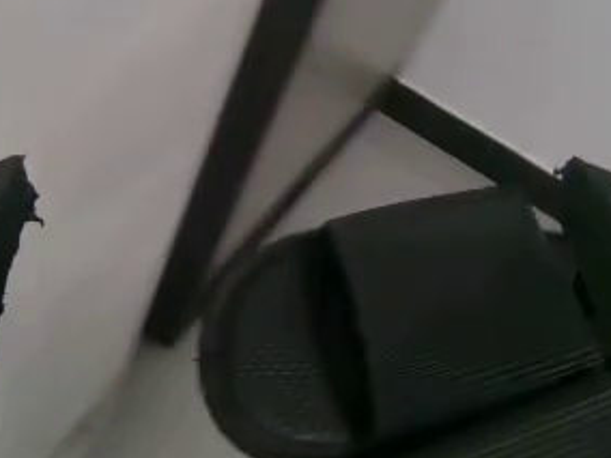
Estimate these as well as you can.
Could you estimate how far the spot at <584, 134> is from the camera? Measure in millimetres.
That's 1191 millimetres.
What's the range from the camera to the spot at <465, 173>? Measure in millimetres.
It's about 1289 millimetres away.
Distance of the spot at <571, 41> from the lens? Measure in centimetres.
The depth is 111.0 centimetres.
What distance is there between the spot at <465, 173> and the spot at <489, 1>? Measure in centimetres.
About 32.0 centimetres apart.
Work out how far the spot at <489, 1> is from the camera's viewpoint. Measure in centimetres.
Its depth is about 108.3 centimetres.
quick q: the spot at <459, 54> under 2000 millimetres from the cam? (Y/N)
Y
